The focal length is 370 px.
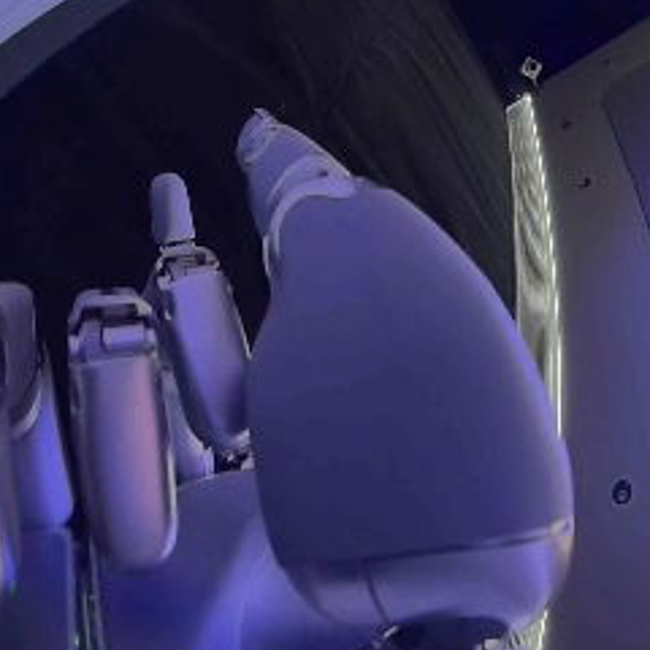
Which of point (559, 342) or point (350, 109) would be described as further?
point (559, 342)

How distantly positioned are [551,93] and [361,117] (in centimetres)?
208.6

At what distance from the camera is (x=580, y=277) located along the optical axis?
1.454 metres

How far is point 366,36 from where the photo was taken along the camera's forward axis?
3.832 ft

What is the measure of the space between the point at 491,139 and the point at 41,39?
91.57 inches

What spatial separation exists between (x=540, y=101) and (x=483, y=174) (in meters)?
1.140

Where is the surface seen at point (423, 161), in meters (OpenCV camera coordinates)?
(0.377, -0.476, 1.282)

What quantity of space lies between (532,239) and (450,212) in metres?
0.757

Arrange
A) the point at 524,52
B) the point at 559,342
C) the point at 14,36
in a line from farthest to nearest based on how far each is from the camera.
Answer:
1. the point at 524,52
2. the point at 559,342
3. the point at 14,36

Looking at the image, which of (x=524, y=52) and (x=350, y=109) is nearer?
(x=350, y=109)

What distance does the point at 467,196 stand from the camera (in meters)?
1.523

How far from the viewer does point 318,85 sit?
35.01 inches

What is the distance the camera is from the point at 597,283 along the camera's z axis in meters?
1.377

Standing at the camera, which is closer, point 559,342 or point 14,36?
point 14,36

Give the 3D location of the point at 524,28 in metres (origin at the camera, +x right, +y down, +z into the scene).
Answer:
(1.541, -1.663, 2.129)

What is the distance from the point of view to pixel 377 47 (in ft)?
3.962

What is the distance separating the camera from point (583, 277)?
144.5cm

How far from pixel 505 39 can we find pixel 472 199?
1.580 metres

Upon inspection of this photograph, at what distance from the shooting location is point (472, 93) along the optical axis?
6.444 feet

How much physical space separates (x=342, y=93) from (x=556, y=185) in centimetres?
151.9

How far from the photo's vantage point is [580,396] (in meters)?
1.245

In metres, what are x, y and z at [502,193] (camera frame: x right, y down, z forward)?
(1.028, -0.565, 1.917)

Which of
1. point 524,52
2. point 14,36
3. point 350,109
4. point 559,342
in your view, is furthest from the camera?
point 524,52
